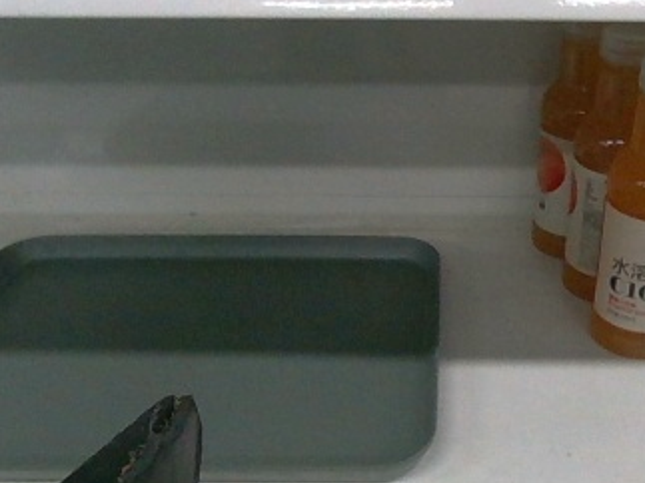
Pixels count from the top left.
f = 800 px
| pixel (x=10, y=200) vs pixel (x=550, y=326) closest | pixel (x=550, y=326) |
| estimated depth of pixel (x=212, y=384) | 51.1 centimetres |
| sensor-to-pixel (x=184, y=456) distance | 9.7 centimetres |
